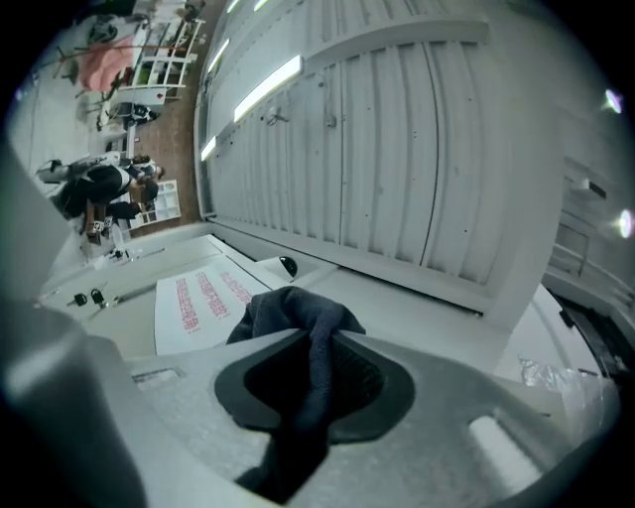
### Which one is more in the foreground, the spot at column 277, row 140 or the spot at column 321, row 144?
The spot at column 321, row 144

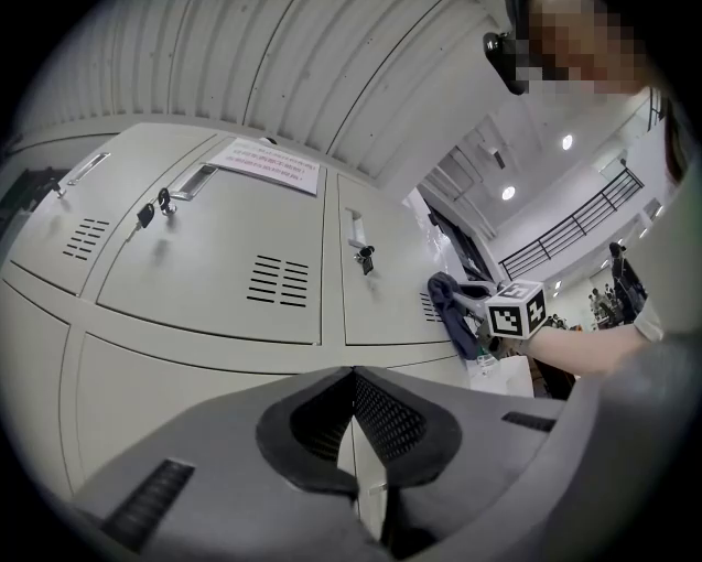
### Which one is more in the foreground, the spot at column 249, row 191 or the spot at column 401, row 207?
The spot at column 249, row 191

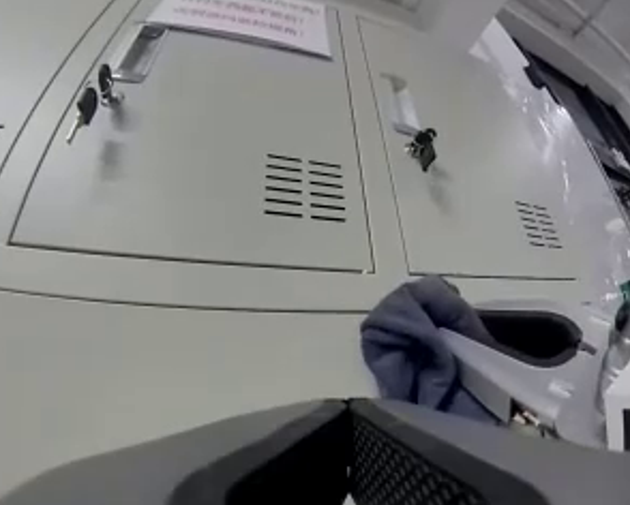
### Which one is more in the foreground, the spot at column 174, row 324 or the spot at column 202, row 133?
The spot at column 174, row 324

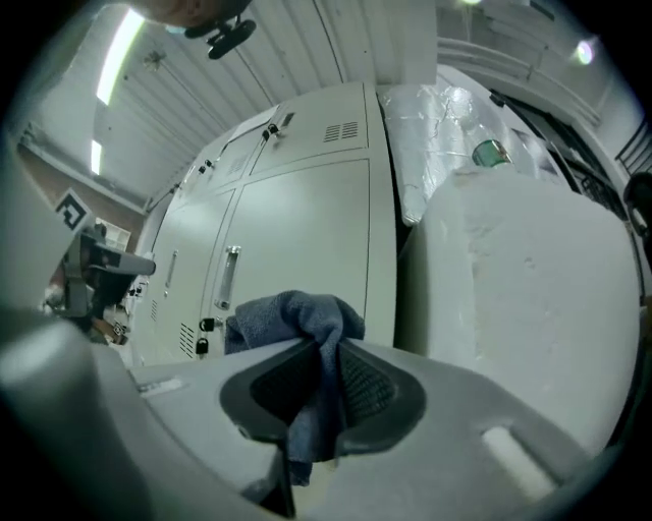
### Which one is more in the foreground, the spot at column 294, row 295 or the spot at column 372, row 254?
The spot at column 294, row 295

